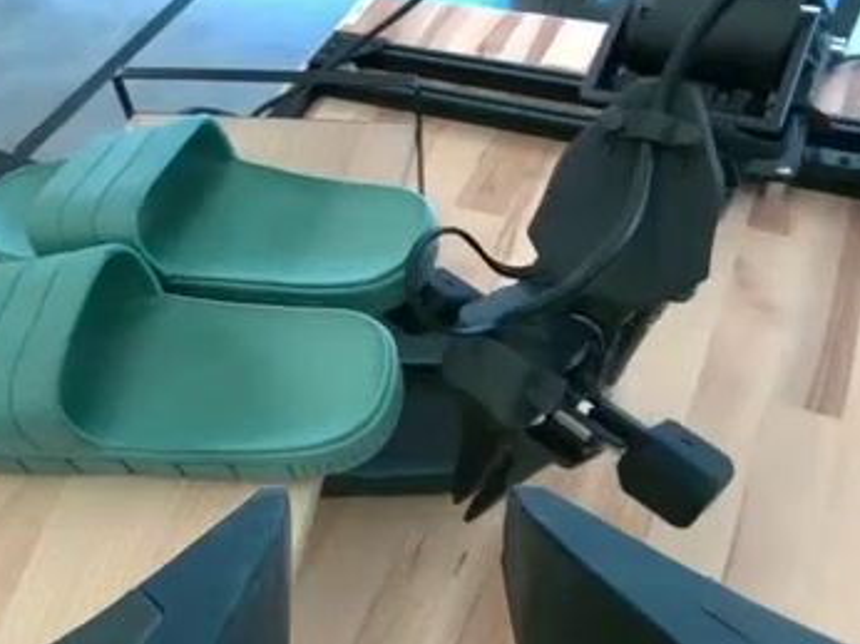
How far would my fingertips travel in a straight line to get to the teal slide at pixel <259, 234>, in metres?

0.334 metres

